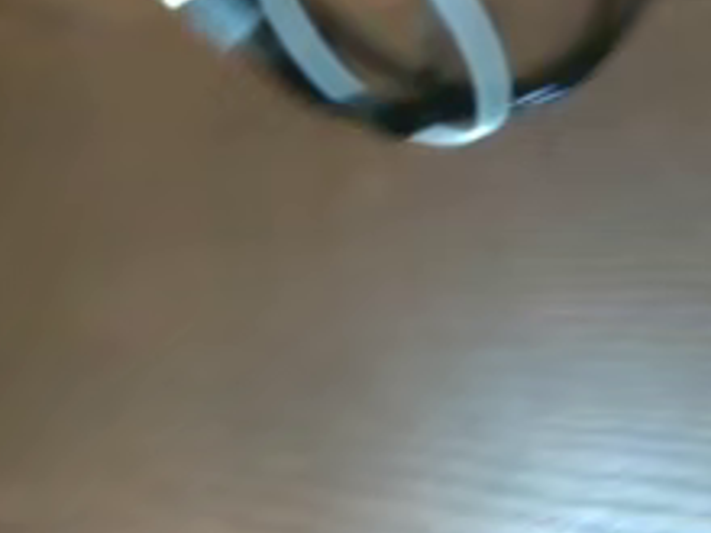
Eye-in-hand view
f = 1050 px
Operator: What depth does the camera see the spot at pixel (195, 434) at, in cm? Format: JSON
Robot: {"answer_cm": 38.4}
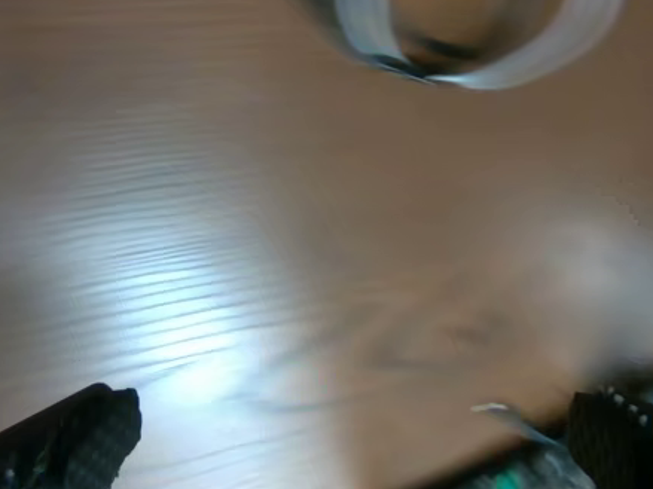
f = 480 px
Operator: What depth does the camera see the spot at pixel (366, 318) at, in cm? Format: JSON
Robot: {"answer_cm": 31.4}
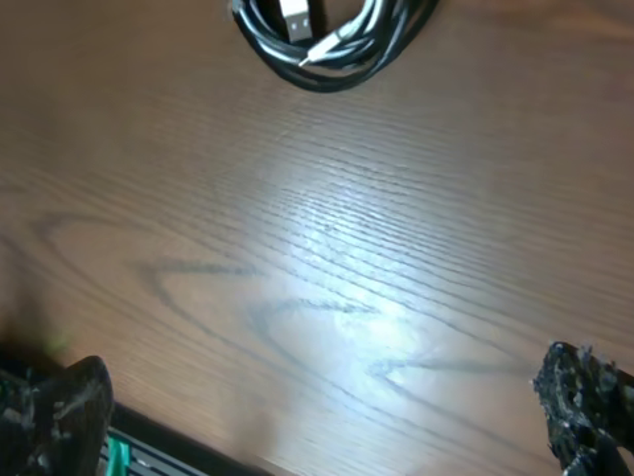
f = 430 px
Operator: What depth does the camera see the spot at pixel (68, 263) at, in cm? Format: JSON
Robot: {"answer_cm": 36.7}
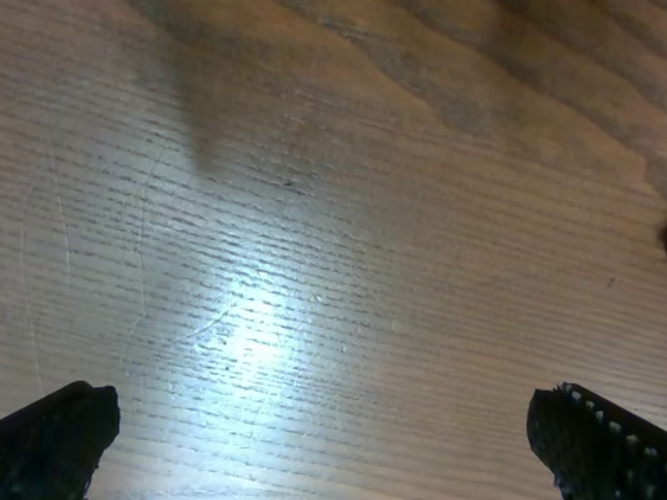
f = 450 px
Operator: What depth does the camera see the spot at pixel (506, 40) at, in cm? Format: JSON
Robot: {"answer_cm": 13.6}
